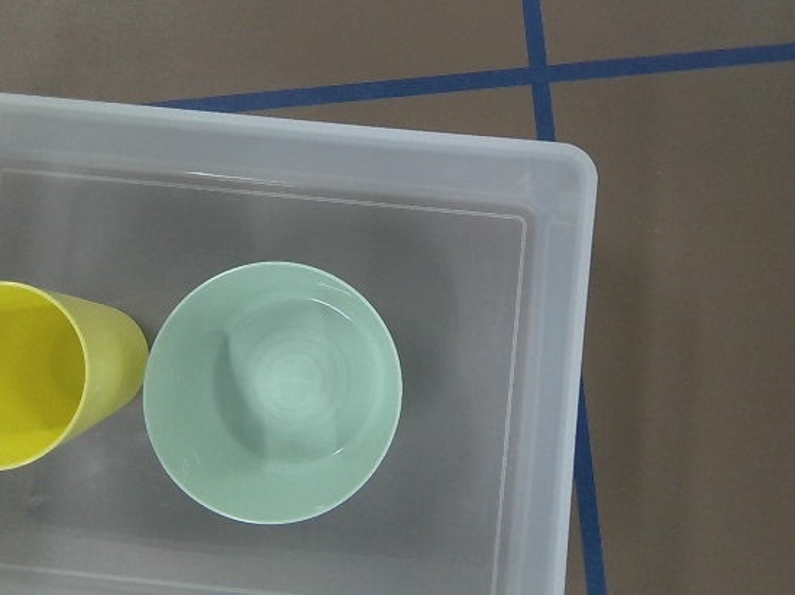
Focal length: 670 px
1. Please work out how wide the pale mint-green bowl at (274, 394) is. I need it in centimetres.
~12.0 cm
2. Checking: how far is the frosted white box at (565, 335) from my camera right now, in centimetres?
~27.3 cm
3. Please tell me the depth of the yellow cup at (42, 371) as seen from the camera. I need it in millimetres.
~342 mm
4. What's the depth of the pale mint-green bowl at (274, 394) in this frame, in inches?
~14.1 in
